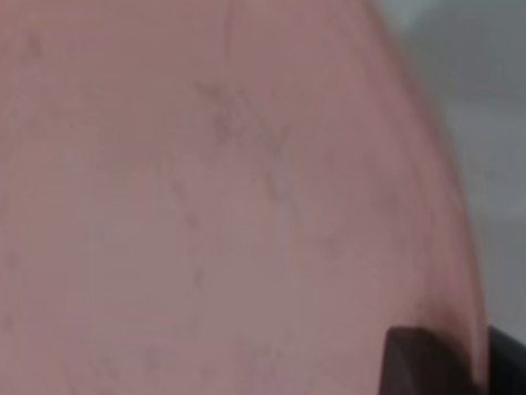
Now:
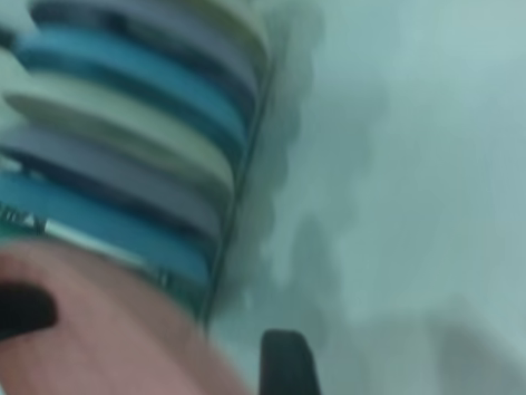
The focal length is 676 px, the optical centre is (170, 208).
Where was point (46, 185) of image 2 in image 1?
out of view
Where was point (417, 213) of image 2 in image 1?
out of view
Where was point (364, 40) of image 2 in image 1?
out of view
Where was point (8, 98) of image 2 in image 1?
out of view
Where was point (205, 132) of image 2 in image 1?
out of view
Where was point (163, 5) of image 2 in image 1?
out of view
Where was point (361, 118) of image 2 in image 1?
out of view
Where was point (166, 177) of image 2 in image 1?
out of view
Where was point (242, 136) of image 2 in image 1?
out of view
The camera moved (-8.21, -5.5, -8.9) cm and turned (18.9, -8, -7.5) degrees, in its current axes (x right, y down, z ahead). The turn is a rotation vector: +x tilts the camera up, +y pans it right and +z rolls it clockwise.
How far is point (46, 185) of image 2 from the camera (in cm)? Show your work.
Same point in image 1: out of view, so can't triangulate
Depth: about 46.4 cm
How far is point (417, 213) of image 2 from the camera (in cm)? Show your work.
Same point in image 1: out of view, so can't triangulate
Depth: about 39.9 cm
